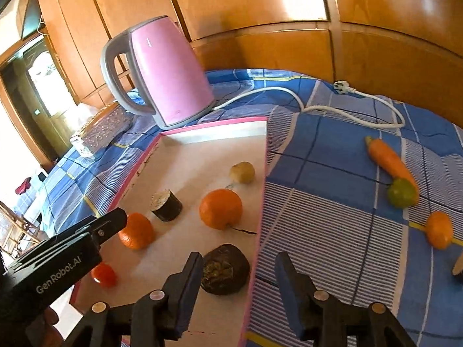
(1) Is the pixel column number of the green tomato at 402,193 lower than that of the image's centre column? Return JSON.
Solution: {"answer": "no"}
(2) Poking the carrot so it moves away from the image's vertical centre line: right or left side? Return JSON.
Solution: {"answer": "left"}
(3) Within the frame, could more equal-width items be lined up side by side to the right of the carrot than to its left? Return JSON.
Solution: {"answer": "no"}
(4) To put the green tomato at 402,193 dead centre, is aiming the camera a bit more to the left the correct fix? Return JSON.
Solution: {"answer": "no"}
